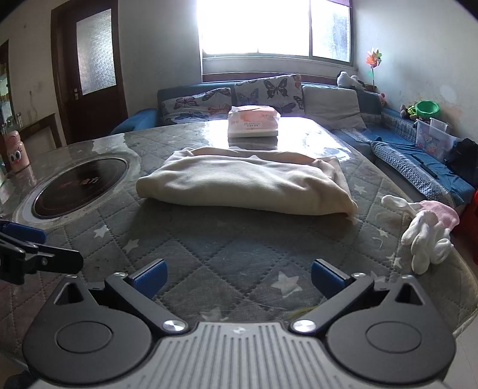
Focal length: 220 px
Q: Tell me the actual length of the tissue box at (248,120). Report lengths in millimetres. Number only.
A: 114
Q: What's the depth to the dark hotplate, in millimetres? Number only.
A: 366
